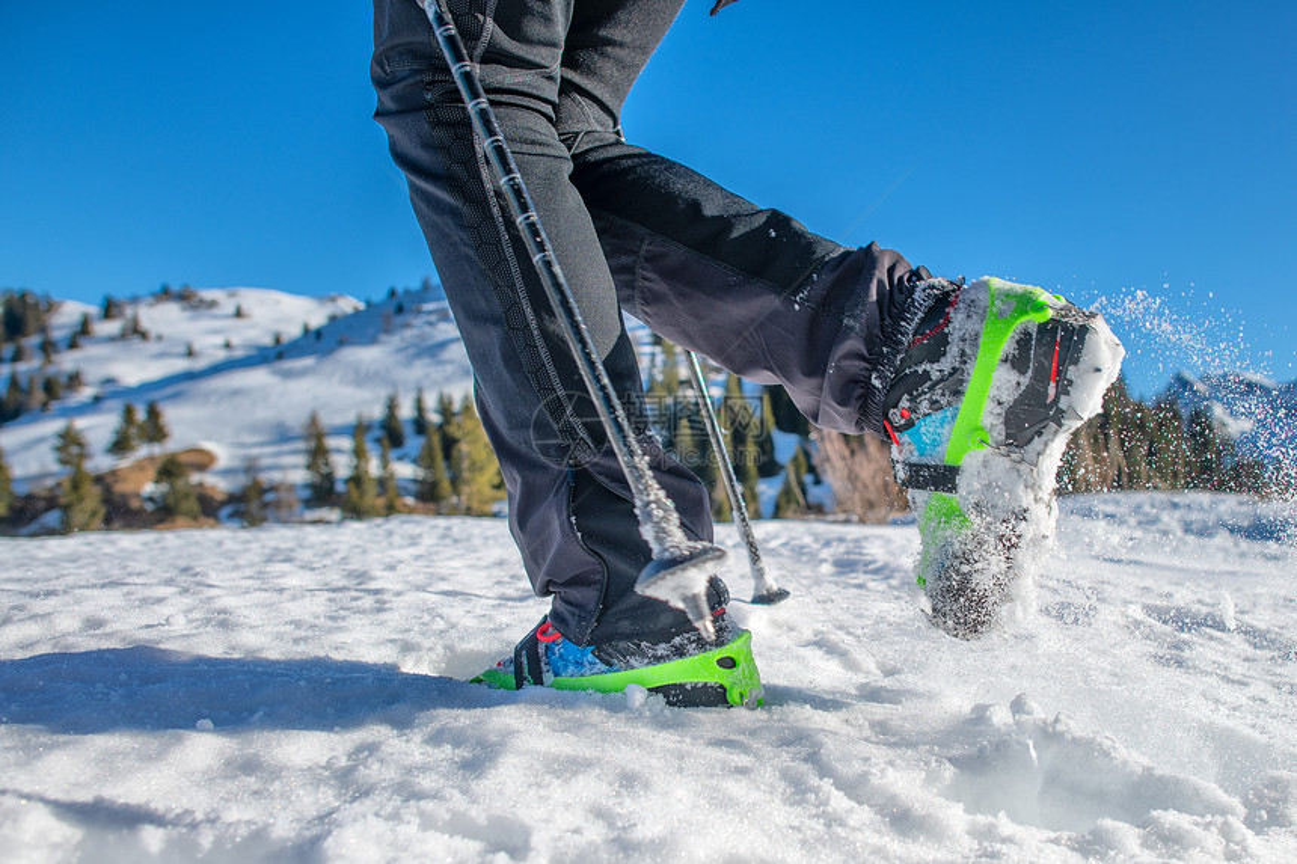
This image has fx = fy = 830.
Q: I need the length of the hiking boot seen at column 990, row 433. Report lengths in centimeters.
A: 28.2 centimeters.
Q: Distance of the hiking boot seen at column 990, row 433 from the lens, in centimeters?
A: 66.0 centimeters.
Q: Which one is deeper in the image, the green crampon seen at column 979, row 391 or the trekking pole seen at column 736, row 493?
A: The trekking pole.
